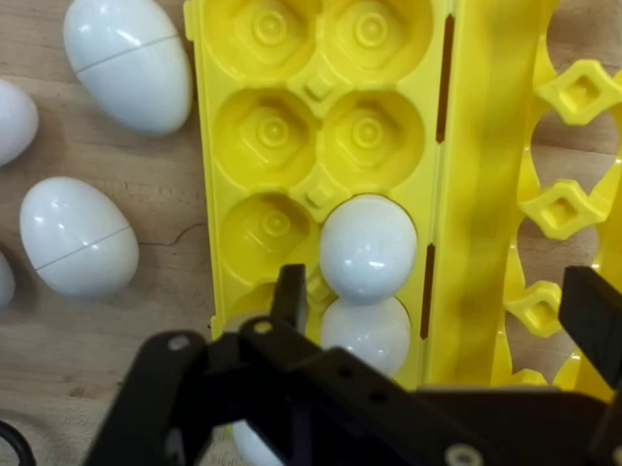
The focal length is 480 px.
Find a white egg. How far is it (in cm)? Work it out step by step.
Location: (367, 235)
Edge pixels: (366, 304), (370, 194)
Apparent span = sqrt((370 - 366)^2 + (304 - 194)^2) = 110 px
Actual span: about 4.9 cm
Distance = focal length * actual span / apparent span = 480 * 4.9 / 110 = 21.4 cm
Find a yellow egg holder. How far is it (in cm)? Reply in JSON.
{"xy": [319, 70], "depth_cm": 19.8}
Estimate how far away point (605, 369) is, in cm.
13.4
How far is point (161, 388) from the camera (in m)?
0.092
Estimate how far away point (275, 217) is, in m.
0.236
